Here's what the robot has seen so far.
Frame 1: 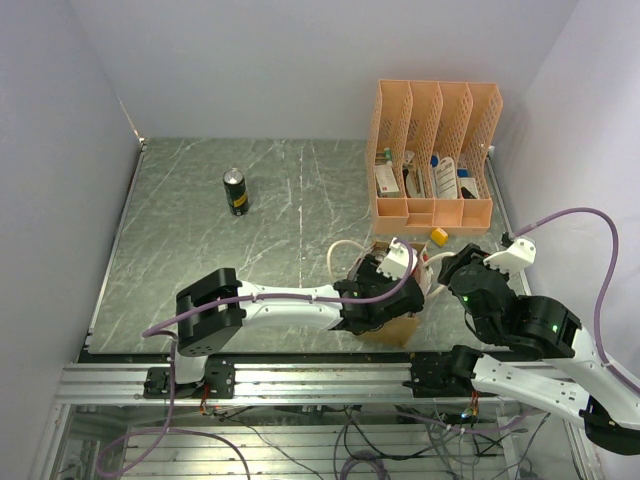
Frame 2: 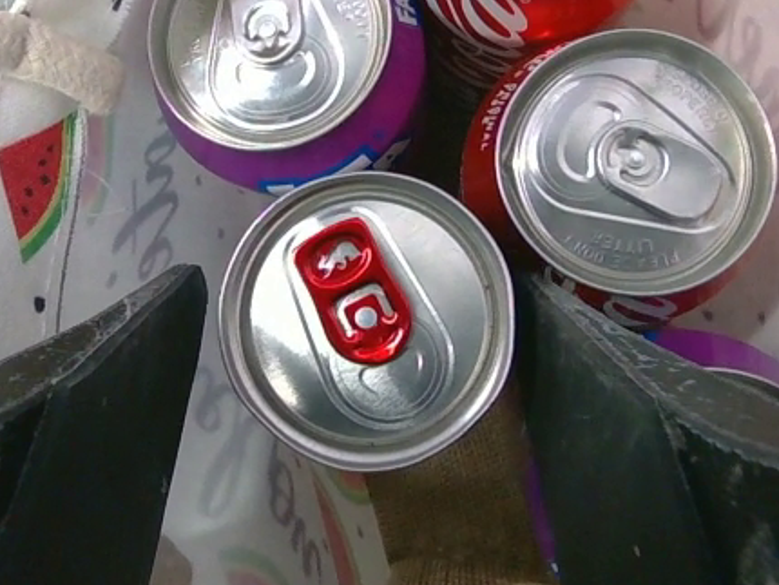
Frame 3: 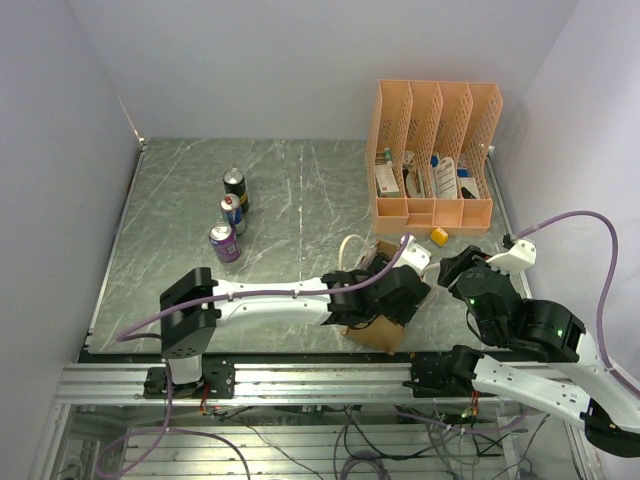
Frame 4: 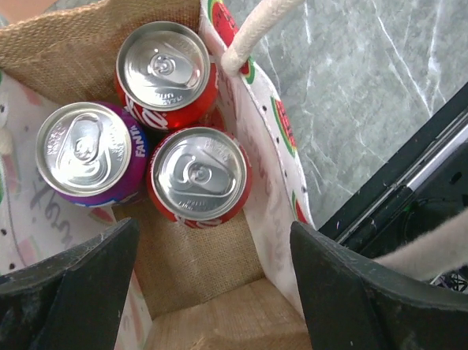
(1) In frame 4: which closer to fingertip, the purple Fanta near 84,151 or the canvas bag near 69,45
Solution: The purple Fanta.
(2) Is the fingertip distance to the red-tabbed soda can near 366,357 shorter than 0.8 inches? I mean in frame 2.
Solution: No.
